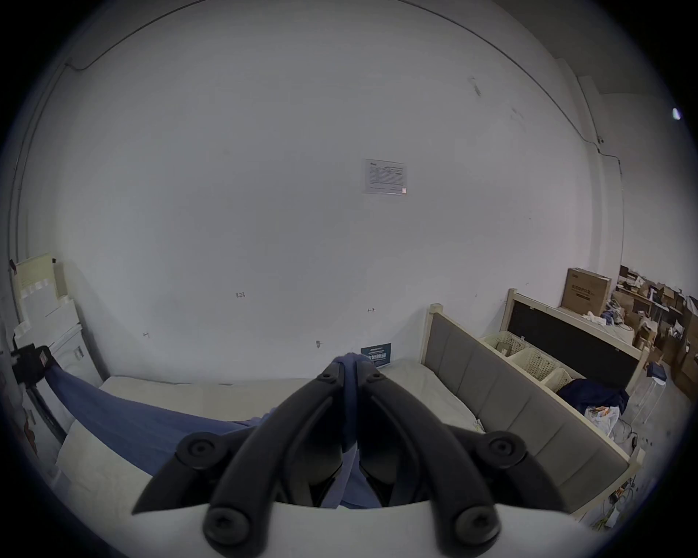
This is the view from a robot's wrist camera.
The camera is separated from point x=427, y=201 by 950 mm.
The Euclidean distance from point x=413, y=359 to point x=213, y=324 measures 1100 mm.
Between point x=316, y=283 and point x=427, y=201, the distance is 677 mm.
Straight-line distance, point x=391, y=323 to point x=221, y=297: 849 mm.
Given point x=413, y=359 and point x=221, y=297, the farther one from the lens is point x=413, y=359.
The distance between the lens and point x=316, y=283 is 921 mm.
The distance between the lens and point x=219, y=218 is 748 mm.
